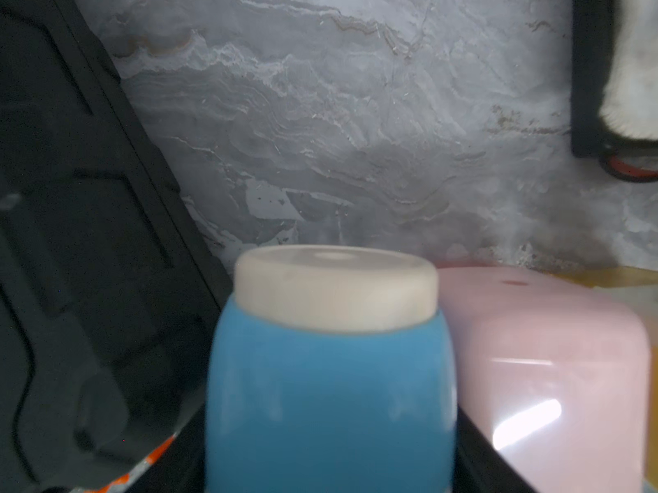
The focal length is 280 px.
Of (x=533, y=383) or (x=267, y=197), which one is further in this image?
(x=267, y=197)

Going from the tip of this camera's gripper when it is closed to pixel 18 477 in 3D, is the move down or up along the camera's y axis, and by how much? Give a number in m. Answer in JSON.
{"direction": "down", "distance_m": 0.022}

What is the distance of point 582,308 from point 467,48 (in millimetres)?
131

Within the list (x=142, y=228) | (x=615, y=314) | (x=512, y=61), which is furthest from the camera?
(x=512, y=61)

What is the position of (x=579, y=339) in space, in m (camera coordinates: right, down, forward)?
(0.065, 0.022, 0.073)

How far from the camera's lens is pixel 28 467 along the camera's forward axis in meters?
0.089

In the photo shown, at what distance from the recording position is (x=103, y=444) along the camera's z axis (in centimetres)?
8.8

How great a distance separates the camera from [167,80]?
15.4 centimetres

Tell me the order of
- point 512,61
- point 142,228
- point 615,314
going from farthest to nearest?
1. point 512,61
2. point 142,228
3. point 615,314

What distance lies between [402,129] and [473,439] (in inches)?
5.13

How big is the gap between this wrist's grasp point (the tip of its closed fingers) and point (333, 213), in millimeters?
85

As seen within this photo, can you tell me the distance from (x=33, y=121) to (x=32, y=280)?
0.155ft

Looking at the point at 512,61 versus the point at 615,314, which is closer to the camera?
the point at 615,314

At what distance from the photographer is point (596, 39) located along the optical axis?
0.400 ft

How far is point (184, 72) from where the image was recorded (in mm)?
153

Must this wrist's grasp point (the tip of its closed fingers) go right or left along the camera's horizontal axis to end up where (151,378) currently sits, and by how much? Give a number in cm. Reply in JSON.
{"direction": "left", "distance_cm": 5.6}

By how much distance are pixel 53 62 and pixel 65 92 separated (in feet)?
0.043

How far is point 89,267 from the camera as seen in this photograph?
0.286 ft

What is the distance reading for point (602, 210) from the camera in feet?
0.466

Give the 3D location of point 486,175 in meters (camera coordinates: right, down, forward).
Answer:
(0.084, -0.036, 0.145)

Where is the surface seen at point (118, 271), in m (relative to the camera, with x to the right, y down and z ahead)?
(-0.069, 0.007, 0.091)

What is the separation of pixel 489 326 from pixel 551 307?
1.8cm

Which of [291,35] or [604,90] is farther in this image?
[291,35]

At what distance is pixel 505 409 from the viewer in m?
0.077

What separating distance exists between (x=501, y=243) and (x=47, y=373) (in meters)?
0.191

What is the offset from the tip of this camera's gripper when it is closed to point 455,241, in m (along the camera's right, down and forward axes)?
(0.068, -0.049, 0.052)

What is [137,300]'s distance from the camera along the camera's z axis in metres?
0.092
